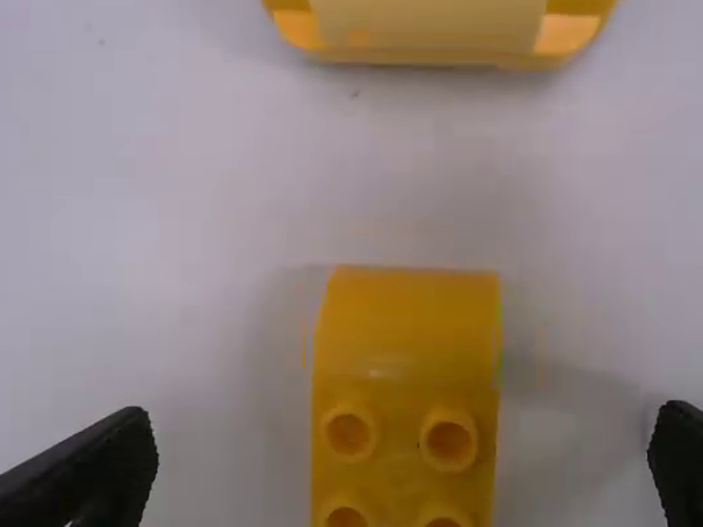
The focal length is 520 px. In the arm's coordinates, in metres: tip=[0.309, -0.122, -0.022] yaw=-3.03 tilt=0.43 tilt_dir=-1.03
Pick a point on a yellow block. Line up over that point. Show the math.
Yellow block: pixel (407, 340)
Going straight down, the gripper lands at: (404, 433)
Error right in the image ≈ 0.002 m
Error up in the image ≈ 0.020 m
Image right, in the arm's axes = (cos(yaw), sin(yaw)) = (cos(-3.03), sin(-3.03)) = (-0.994, -0.111)
Image up, in the arm's axes = (-sin(yaw), cos(yaw)) = (0.111, -0.994)
Move = error right · image right + error up · image up = 0.002 · (-0.994, -0.111) + 0.020 · (0.111, -0.994) = (0.000, -0.020) m
Target = tip + move = (0.309, -0.122) + (0.000, -0.020) = (0.309, -0.142) m
Length of the move = √(0.000² + (-0.020)²) = 0.02000 m
Lined up to begin with (within 0.02 m)? 0.02000 ≥ 0.02, so no
